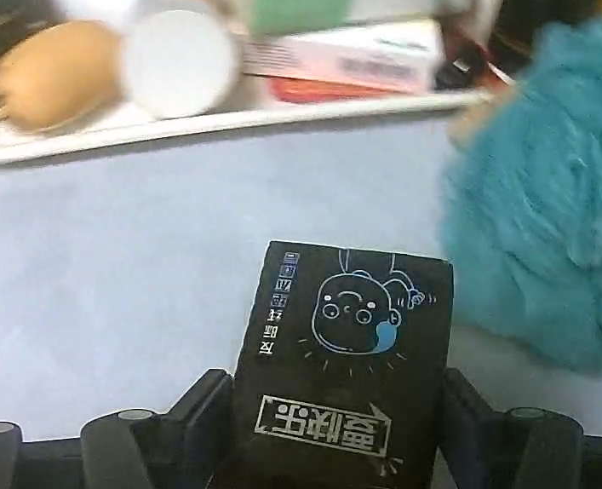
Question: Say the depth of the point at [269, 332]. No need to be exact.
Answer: 15 centimeters

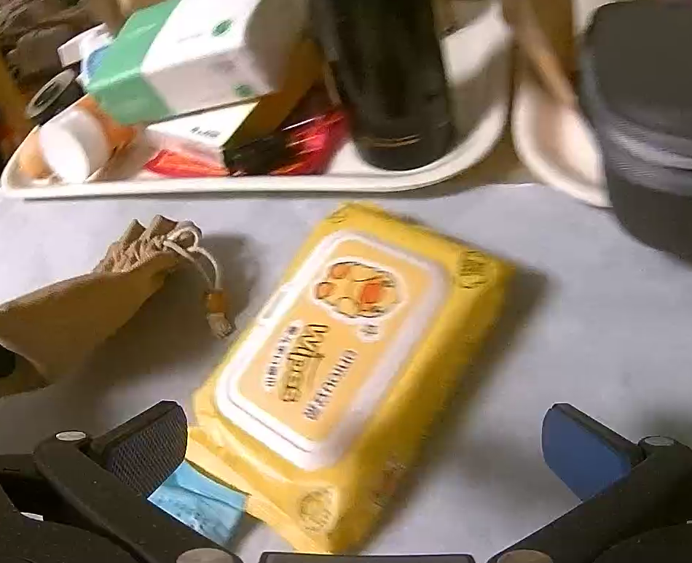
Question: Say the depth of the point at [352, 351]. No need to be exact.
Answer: 20 centimeters

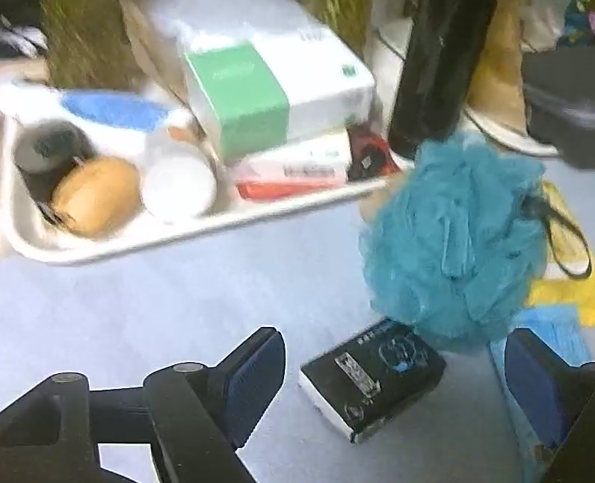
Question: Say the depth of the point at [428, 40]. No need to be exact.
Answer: 41 centimeters

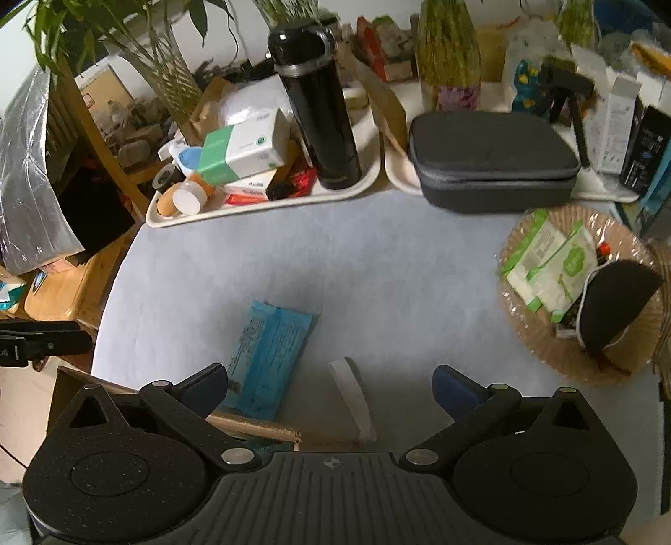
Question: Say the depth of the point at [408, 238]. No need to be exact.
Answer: 37 centimeters

